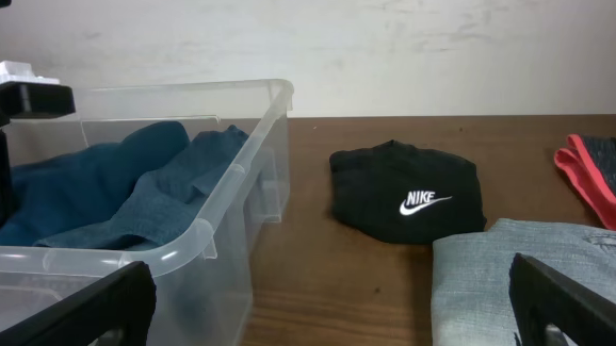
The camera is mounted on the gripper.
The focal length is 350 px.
Measured against the claw, the container at 30,276 lies left.
Ignoring sideways offset, the container at 30,276 is ahead of the fingertips along the gripper's axis by 6 cm.
The horizontal offset in the image from the tool tip to the black Nike cap at 407,195 is 9 cm to the right.
Moving straight along its axis, the tool tip reaches the level of the black Nike cap at 407,195 after 23 cm.
